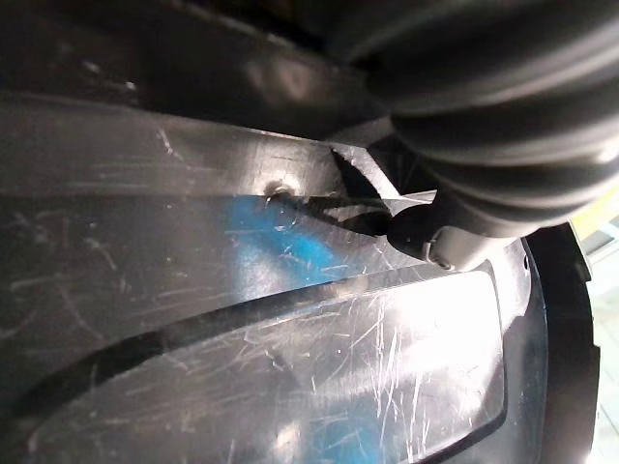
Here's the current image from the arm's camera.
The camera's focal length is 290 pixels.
Are the camera and the spot at pixel (382, 167) more than 4.3 centimeters apart?
Yes.
Estimate depth: the spot at pixel (196, 377). Answer in a sentence.
The image puts the spot at pixel (196, 377) at a depth of 6.8 centimeters.
distance camera the spot at pixel (447, 171)
Answer in a sentence.
Along the camera's viewing axis, the spot at pixel (447, 171) is 6.1 centimeters out.
the spot at pixel (493, 434) or the spot at pixel (197, 275) nearer to camera
Answer in a sentence.
Of the spot at pixel (493, 434) and the spot at pixel (197, 275), the lower depth value goes to the spot at pixel (197, 275).
What's the z-distance of the spot at pixel (155, 424) from the camera? Answer in a sentence.
The distance from the camera to the spot at pixel (155, 424) is 6.3 centimeters.
